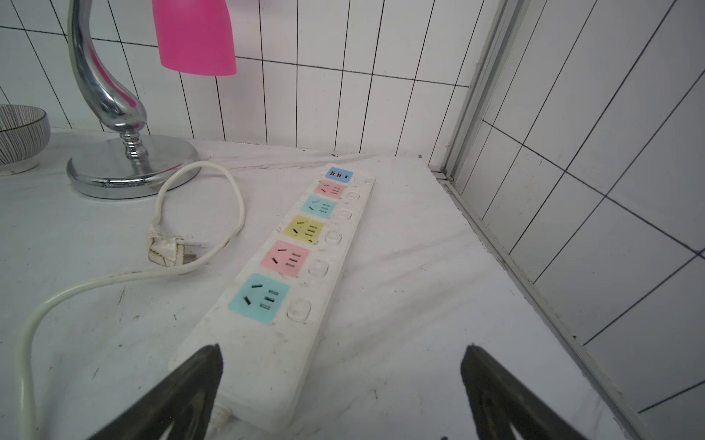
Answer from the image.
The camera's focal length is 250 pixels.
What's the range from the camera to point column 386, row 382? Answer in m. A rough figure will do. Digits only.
0.18

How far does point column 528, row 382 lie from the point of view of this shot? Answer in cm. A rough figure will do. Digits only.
19

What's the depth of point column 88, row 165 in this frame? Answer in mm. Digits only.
319

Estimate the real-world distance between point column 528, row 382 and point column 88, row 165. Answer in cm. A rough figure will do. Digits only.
52

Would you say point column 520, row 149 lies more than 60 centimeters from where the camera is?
No.

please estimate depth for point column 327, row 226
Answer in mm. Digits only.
255

